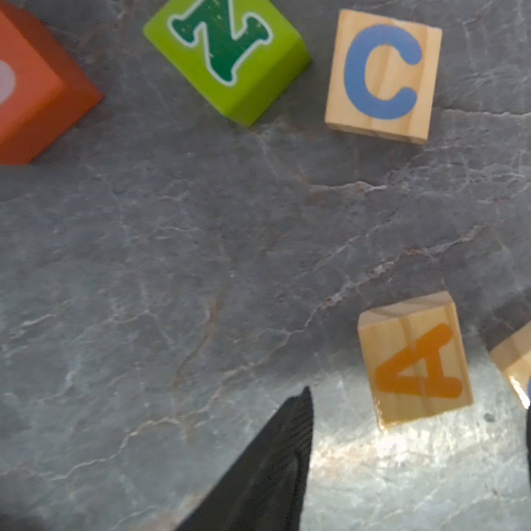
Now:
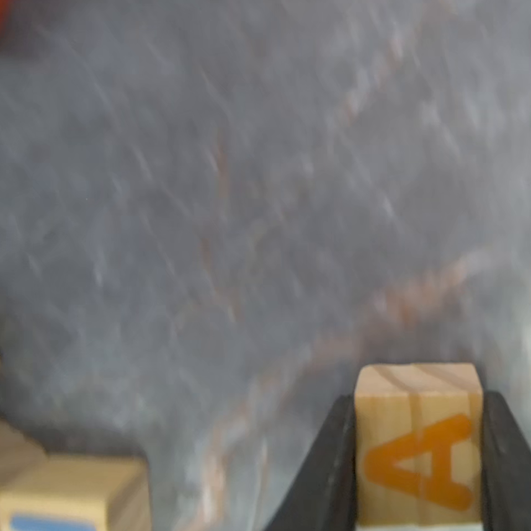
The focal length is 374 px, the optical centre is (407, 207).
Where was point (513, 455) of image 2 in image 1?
on the gripper
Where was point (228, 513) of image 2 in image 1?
out of view
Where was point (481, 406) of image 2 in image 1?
moved
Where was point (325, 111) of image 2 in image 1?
[312, 299]
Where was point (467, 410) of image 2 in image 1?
moved
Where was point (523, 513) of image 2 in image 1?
on the gripper
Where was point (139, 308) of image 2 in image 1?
[99, 414]
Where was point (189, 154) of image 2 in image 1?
[187, 299]
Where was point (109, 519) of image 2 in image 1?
out of view
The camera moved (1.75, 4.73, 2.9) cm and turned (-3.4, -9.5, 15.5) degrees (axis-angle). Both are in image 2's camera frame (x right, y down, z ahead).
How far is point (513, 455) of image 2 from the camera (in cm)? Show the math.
Match in image 1: it moves with the camera, so can't triangulate
Estimated depth: about 7.2 cm
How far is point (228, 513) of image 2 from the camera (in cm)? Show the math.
Match in image 1: out of view, so can't triangulate
Estimated depth: about 10.8 cm
